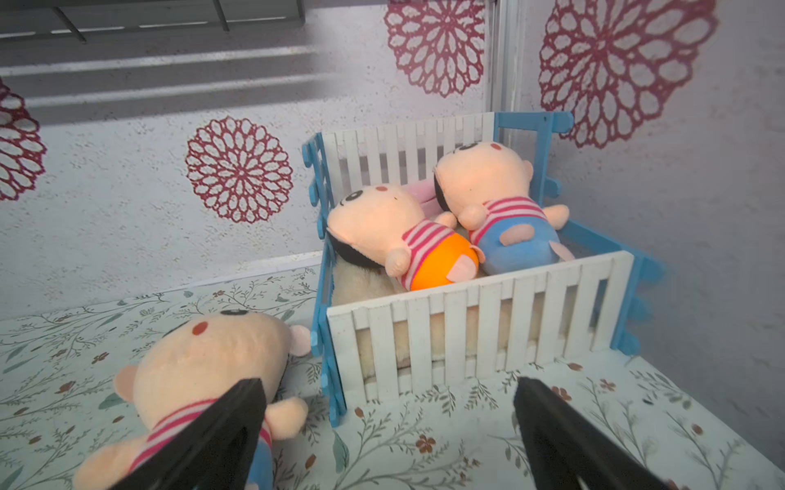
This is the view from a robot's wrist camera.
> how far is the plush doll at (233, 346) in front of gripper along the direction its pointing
0.096 meters in the pointing direction.
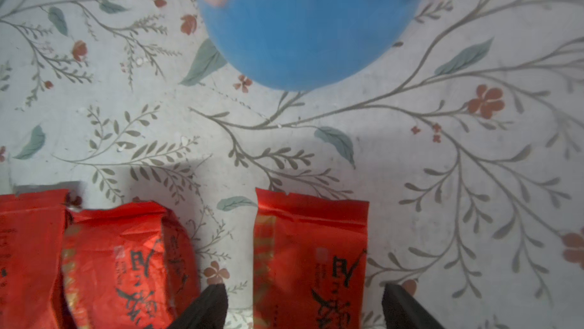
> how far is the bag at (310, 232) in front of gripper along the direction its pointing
0.013 meters in the pointing direction.
